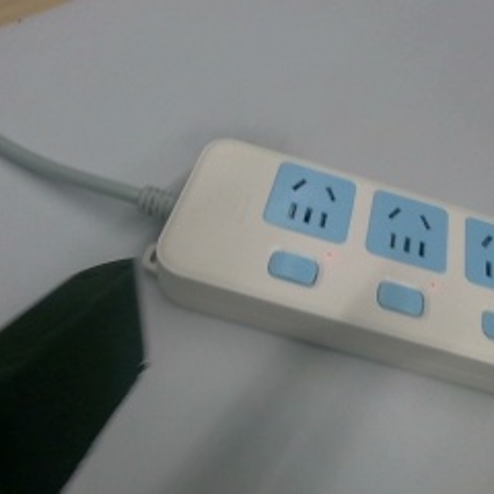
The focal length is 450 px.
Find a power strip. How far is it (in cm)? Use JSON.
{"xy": [301, 252], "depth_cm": 17.3}
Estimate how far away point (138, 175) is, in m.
0.214
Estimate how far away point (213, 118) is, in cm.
24.3
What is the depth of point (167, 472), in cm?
15.0
